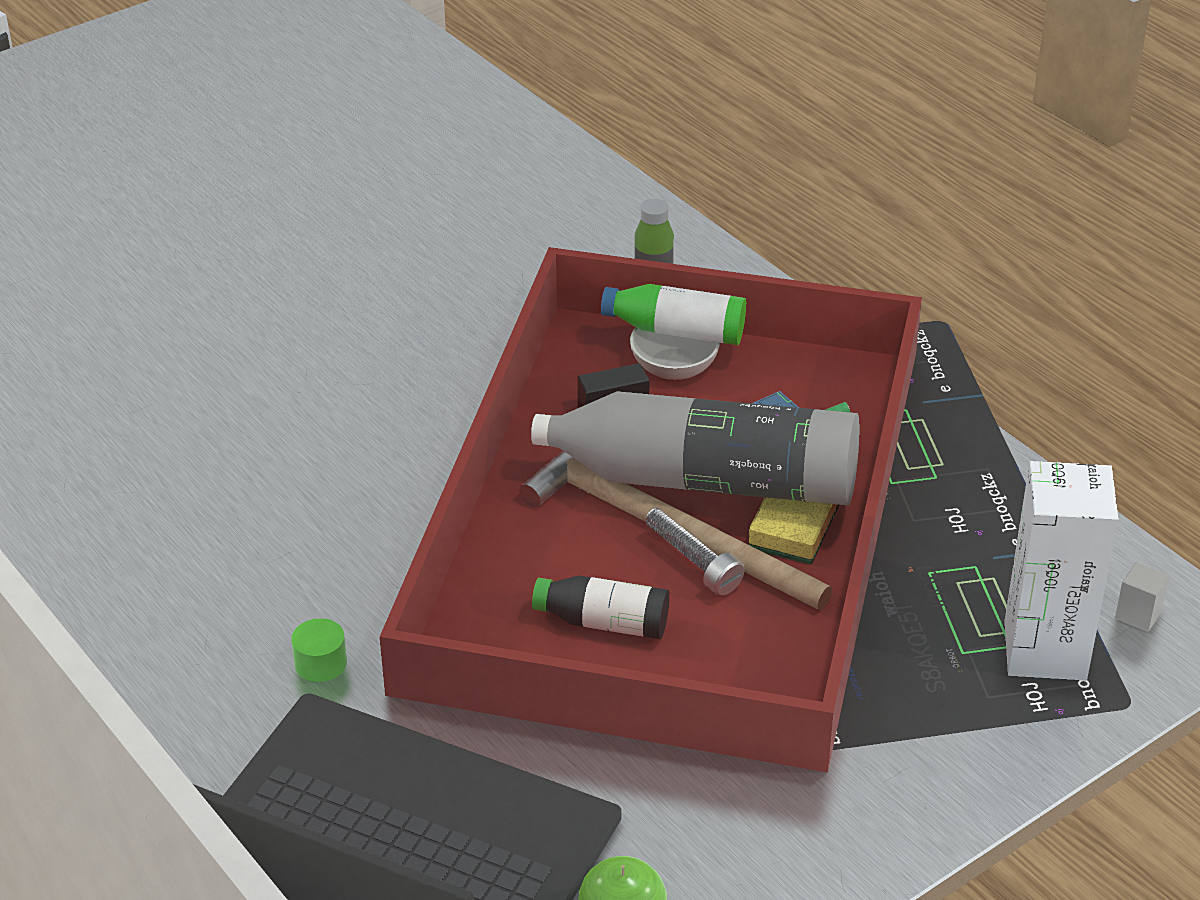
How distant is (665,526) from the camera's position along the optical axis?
7.026ft

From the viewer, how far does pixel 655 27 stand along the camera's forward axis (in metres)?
4.74

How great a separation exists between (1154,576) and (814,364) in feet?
1.53

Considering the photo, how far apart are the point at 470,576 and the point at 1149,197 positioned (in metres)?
2.48

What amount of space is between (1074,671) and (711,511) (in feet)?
1.27

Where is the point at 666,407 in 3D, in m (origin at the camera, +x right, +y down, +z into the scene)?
(0.063, -0.040, 2.149)

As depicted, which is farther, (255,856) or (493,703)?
(493,703)

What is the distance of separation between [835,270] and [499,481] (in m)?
1.95

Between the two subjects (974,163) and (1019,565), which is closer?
(1019,565)

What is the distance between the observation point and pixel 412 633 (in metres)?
1.98

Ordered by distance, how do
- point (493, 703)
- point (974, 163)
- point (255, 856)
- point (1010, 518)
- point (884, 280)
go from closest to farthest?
point (255, 856), point (493, 703), point (1010, 518), point (884, 280), point (974, 163)

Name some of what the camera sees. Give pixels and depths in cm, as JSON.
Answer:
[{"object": "block", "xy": [1142, 597], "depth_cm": 206.1}, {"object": "box", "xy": [1060, 569], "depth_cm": 195.0}]

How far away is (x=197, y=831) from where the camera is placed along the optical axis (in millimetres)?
1458

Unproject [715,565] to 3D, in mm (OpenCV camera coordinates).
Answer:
(107, 107, 2091)

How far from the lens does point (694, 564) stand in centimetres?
214.9

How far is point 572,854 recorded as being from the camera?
6.143ft

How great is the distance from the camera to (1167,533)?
3549 mm

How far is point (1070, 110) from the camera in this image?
14.528 ft
